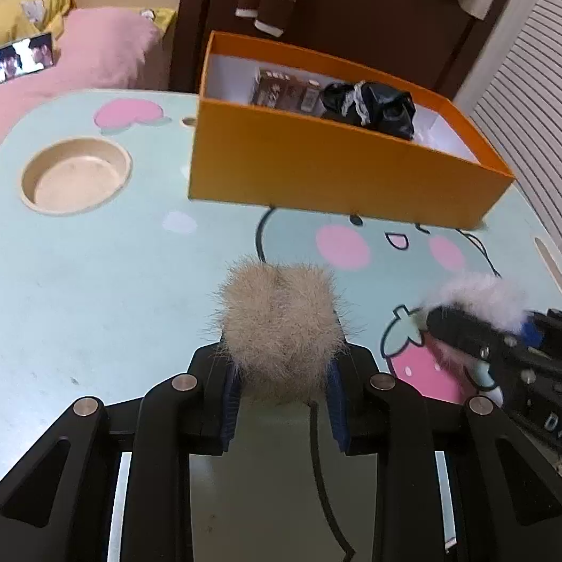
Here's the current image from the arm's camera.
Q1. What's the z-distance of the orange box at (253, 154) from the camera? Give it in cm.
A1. 17.6 cm

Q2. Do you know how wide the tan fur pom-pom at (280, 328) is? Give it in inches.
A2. 1.5 in

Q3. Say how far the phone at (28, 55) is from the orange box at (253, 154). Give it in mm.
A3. 579 mm

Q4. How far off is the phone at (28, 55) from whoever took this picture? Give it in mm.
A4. 400 mm

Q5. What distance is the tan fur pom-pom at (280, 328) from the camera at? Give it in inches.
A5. 3.5 in

